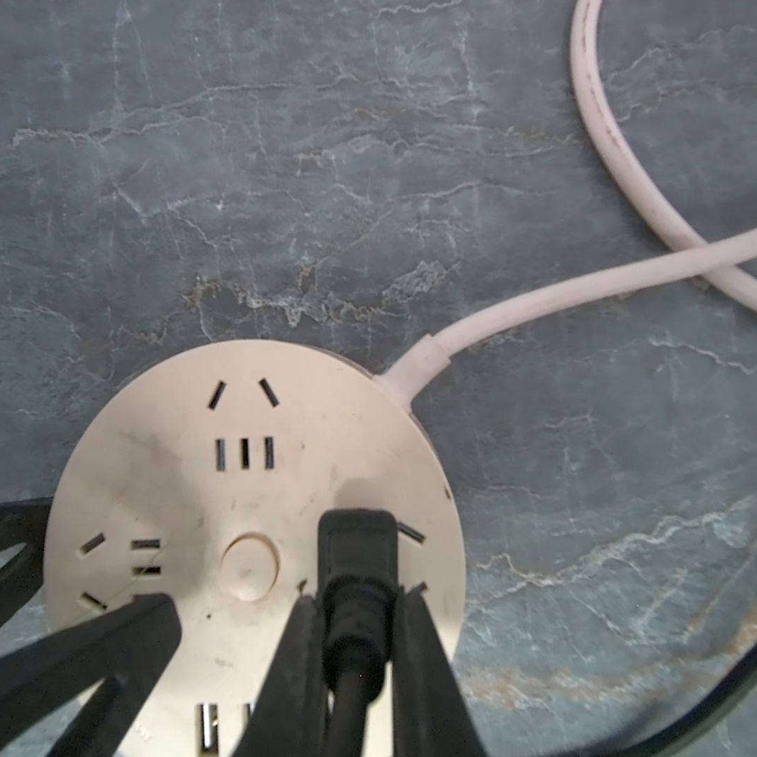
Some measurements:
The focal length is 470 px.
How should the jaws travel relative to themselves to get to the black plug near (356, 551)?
Left 1 mm; up 5 mm; forward 11 mm.
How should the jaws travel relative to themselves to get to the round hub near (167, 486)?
Left 50 mm; up 5 mm; forward 30 mm.
